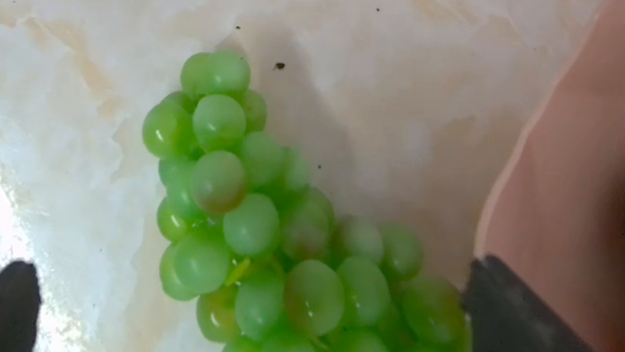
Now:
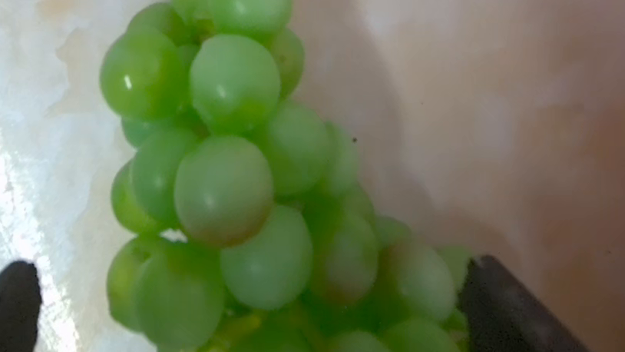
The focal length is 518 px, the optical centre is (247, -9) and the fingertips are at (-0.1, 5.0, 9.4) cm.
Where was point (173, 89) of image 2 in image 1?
[186, 137]
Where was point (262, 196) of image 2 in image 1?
[239, 181]
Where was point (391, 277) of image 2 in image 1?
[340, 239]
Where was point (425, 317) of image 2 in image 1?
[362, 256]
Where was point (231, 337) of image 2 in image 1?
[235, 277]
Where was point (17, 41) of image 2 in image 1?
[86, 134]
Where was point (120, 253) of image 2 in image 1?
[164, 254]
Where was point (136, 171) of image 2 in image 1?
[170, 198]
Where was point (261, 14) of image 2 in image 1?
[231, 81]
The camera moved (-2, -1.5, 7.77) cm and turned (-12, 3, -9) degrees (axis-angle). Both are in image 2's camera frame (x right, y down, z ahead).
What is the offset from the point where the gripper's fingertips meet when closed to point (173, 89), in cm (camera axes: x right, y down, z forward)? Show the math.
In image 1: (186, 137)
Lens distortion: small, but non-square pixels can throw off triangulation
Estimated depth ≈ 10.8 cm
Right of the camera ≈ -1.6 cm
Down from the camera ≈ 1.9 cm
Offset = (right, down, depth) − fingertips = (-1.6, 1.9, 10.8) − (-0.1, 5.0, 9.4) = (-1.5, -3.1, 1.4) cm
Between the fingers? no
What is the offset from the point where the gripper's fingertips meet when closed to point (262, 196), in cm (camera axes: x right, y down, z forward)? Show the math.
In image 1: (239, 181)
Lens distortion: small
With the camera's turn undone = (239, 181) rotated by (12, -3, 9) degrees = (193, 61)
Shift in y = 61 − 196 = -135 px
Pixels from centre = 61 − (-9) = 70 px
Depth = (focal length × move down − pixels from centre × move ahead) / shift = (518 × (-1.5) − 70 × 7.77) / (-135) = (-777 − 543.9) / (-135) = -1320.9 / (-135) = 9.8 cm
Right of the camera ≈ 0.3 cm
Down from the camera ≈ 3.6 cm
Offset = (right, down, depth) − fingertips = (0.3, 3.6, 9.8) − (-0.1, 5.0, 9.4) = (0.4, -1.4, 0.4) cm
Between the fingers? maybe
